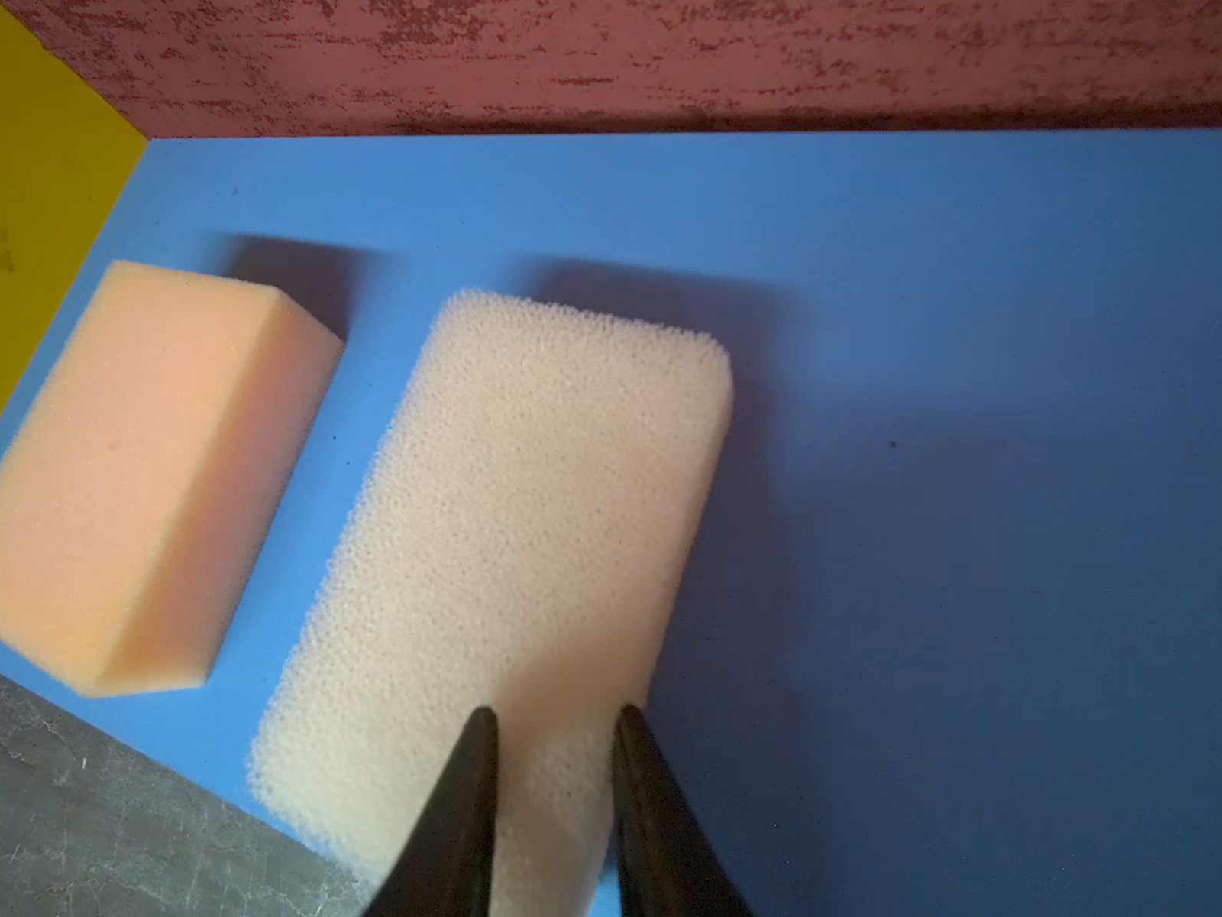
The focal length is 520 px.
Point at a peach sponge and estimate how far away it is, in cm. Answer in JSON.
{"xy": [141, 477], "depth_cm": 13.1}
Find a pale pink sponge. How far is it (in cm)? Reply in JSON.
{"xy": [522, 516], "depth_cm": 10.3}
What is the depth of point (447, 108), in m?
0.333
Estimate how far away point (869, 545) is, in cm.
11.1
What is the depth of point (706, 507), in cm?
12.2
